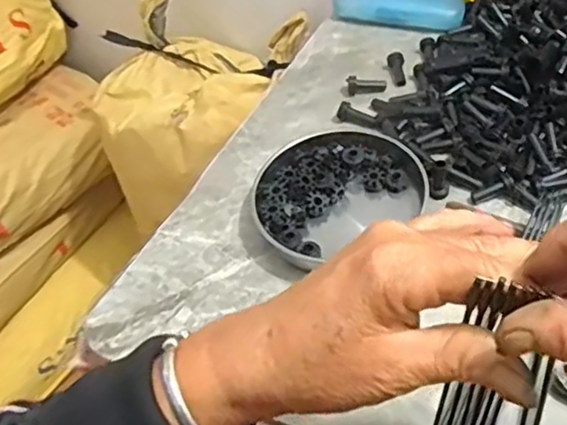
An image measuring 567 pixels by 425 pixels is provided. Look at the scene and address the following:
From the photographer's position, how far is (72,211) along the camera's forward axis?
134.2 cm

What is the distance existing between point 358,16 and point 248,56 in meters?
0.402

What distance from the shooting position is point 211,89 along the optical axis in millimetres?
992

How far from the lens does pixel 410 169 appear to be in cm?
54.4

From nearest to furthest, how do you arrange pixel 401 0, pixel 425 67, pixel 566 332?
pixel 566 332 → pixel 425 67 → pixel 401 0

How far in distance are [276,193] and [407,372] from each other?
1.059 feet

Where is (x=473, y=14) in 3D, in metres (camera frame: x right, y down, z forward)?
(0.217, -0.228, 0.678)

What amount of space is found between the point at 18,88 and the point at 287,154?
850 mm

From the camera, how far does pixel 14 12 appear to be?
121.1 centimetres

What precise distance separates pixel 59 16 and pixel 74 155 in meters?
0.272

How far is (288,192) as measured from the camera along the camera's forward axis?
55.1cm

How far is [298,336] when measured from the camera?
0.251m

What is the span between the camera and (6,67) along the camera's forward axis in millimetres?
1211

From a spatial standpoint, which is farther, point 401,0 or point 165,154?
point 165,154

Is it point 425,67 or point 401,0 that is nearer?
point 425,67

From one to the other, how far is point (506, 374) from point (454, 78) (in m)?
0.442

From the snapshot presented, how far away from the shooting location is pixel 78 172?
127.8cm

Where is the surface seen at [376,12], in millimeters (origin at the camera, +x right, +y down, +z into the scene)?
(109, -235, 716)

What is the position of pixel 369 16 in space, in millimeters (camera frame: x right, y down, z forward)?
(102, -233, 724)

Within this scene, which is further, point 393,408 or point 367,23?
point 367,23

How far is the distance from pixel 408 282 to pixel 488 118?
386 mm

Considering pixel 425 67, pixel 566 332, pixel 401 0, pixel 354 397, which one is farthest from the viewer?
pixel 401 0

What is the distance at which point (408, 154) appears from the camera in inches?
21.23
